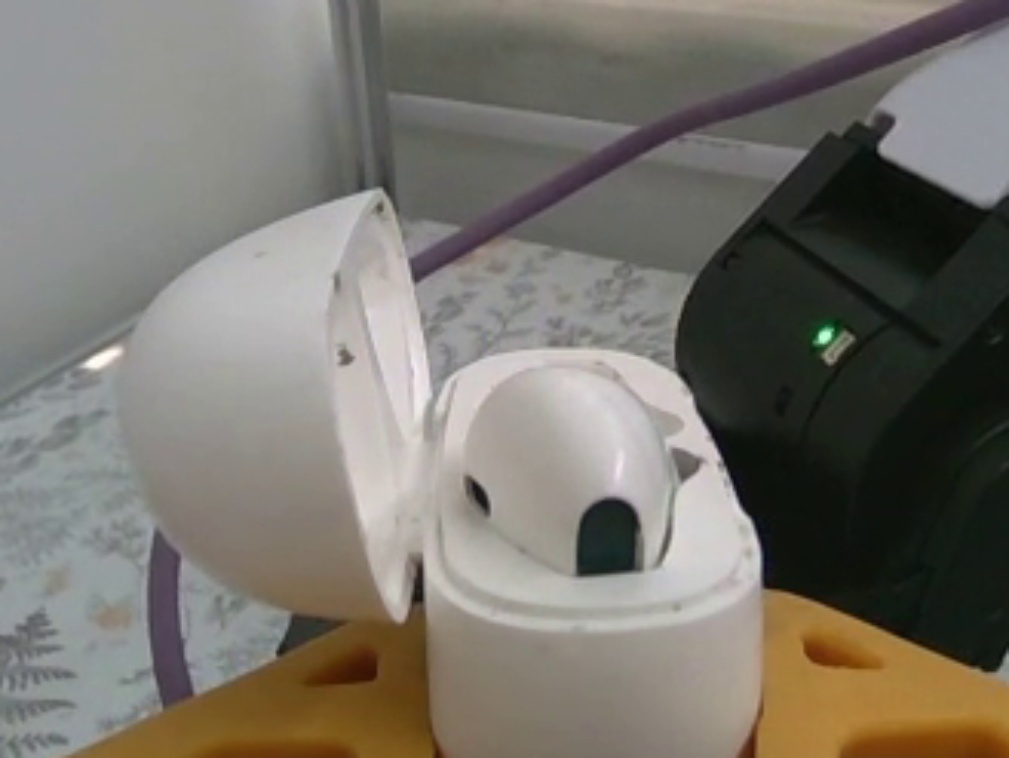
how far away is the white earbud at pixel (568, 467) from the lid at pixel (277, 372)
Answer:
1.9 cm.
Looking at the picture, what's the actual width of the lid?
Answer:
2.1 cm.
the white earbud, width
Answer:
1.3 cm.
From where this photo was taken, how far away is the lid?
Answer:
7.4 cm.
